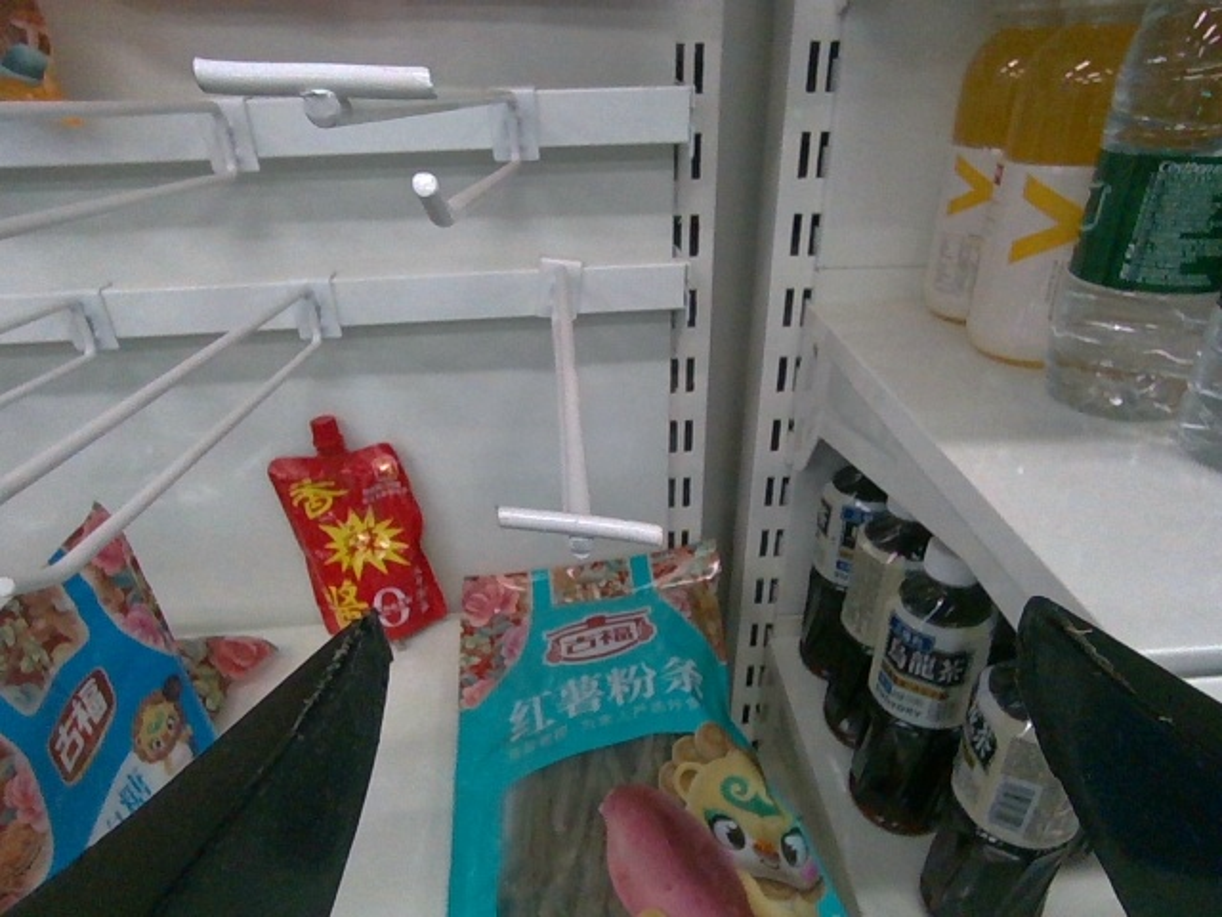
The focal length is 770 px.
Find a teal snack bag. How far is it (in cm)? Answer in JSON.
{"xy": [104, 717], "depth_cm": 31.9}
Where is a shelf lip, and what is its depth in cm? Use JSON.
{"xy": [1083, 505], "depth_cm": 29.8}
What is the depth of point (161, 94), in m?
0.410
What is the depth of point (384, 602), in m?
0.564
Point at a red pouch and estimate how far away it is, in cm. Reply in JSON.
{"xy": [354, 514], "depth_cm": 54.7}
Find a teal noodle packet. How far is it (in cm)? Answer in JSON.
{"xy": [613, 793], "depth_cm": 40.8}
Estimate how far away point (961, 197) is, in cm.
44.8
